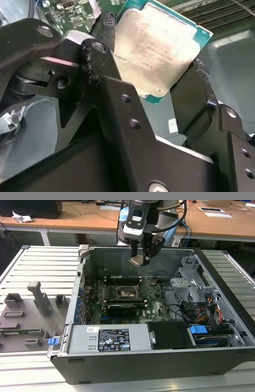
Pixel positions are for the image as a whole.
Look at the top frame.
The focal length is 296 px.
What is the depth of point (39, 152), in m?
0.305
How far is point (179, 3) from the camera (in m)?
0.312
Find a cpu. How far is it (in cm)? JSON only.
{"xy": [156, 53], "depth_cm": 14.4}
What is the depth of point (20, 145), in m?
0.329
